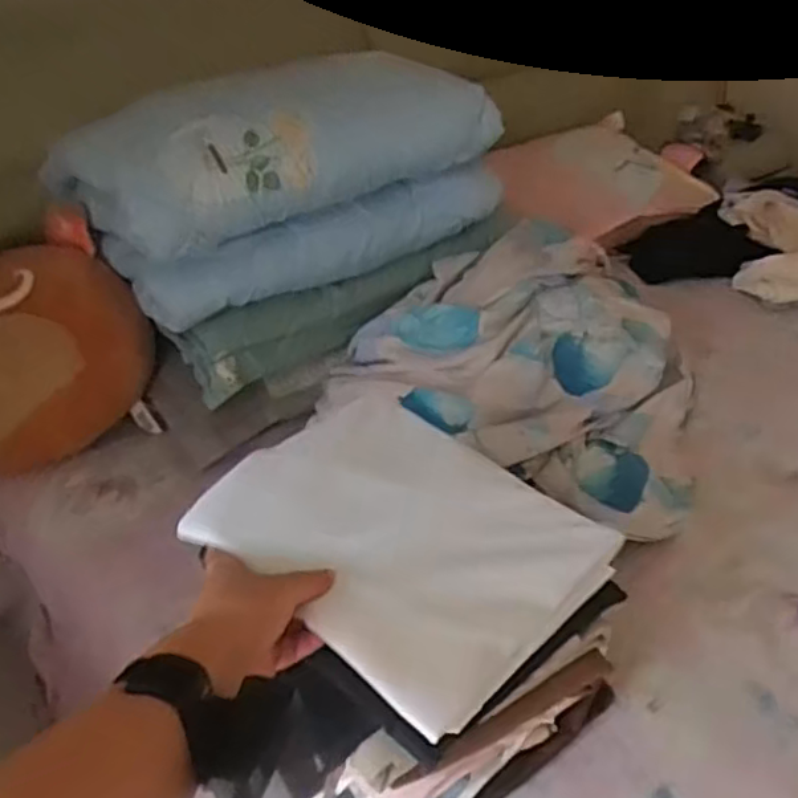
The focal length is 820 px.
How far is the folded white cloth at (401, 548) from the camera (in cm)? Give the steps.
Edges: (255, 451), (520, 667)
Real size ≈ 27.9 cm
Size in pixels = √((520 - 255)² + (667 - 451)²) = 342 px
Distance = focal length · real size / size in pixels = 820 · 27.9 / 342 = 66.9 cm
